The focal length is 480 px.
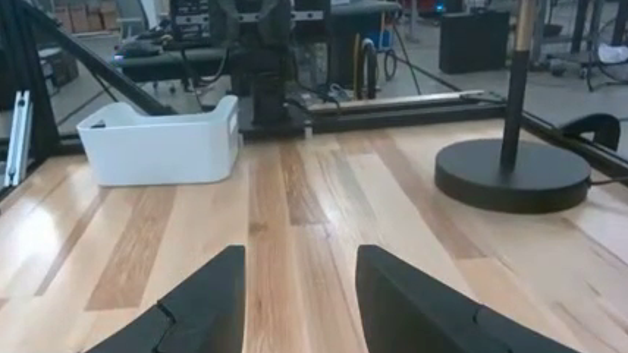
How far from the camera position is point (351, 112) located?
81.2 centimetres

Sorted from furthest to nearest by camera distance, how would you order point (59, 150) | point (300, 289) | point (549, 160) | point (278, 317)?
point (59, 150), point (549, 160), point (300, 289), point (278, 317)

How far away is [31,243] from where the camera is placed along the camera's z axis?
466mm

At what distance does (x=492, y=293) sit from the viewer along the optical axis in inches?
14.96

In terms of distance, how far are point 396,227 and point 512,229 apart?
0.345ft

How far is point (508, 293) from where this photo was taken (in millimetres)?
380

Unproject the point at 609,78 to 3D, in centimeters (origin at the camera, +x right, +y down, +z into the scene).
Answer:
(245.0, -82.2, 427.2)

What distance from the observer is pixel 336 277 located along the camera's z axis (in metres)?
0.40

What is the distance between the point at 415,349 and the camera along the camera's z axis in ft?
0.26

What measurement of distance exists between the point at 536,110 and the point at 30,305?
3.76m

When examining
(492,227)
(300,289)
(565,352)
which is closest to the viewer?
(565,352)

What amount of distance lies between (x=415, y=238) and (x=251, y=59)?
37.8cm

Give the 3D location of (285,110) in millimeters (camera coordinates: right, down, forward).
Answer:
(-47, -104, 748)

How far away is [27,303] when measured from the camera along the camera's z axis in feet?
1.22

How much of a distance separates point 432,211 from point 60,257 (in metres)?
0.38

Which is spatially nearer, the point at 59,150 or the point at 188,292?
the point at 188,292

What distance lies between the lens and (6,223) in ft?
1.67

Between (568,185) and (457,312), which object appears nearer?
(457,312)

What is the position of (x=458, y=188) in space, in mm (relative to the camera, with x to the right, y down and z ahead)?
(150, 12, 522)

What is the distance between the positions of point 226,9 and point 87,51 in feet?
0.95

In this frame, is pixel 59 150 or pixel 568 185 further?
pixel 59 150

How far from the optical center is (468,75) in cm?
448.8

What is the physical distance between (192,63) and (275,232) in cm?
82.0
